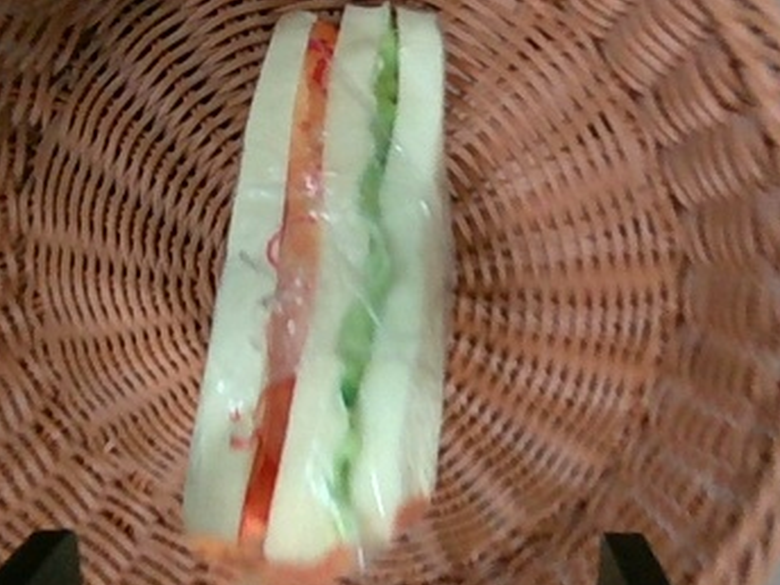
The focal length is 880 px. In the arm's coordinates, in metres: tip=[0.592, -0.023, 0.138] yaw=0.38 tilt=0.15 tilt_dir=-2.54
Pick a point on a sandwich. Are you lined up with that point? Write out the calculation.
Sandwich: pixel (327, 334)
Spot straight below the gripper: (371, 487)
Gap right in the picture ≈ -0.013 m
Gap up in the picture ≈ 0.029 m
Picture right, in the arm's axes = (cos(yaw), sin(yaw)) = (cos(0.38), sin(0.38)) = (0.929, 0.371)
Picture up, in the arm's axes = (-sin(yaw), cos(yaw)) = (-0.371, 0.929)
Move = gap right · picture right + gap up · picture up = -0.013 · (0.929, 0.371) + 0.029 · (-0.371, 0.929) = (-0.023, 0.022) m
Goal = tip + move = (0.592, -0.023) + (-0.023, 0.022) = (0.569, -0.001) m
Distance to move = √((-0.023)² + 0.022²) = 0.032 m
Lined up (within 0.02 m)? 0.032 ≥ 0.02, so no
